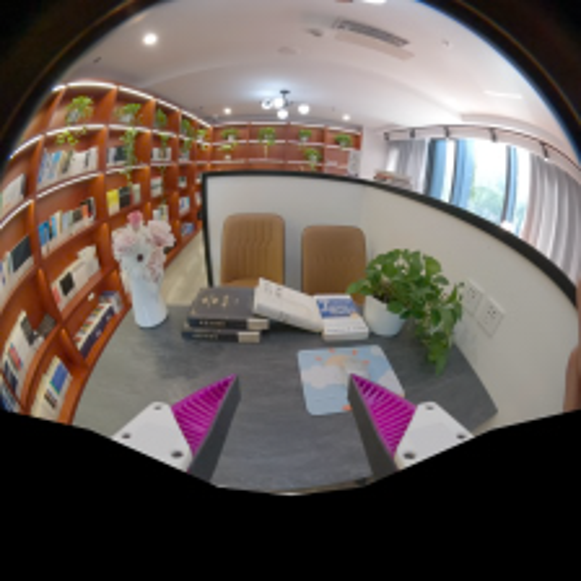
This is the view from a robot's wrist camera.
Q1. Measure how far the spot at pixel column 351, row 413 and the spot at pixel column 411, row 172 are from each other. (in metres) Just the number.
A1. 4.27

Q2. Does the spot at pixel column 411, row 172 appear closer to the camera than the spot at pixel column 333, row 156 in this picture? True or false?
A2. true

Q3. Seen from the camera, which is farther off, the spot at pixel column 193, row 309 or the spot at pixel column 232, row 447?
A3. spot at pixel column 193, row 309

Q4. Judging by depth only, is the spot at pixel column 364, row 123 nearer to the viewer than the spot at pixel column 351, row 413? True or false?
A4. false

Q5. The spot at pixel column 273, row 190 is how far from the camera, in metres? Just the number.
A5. 1.43

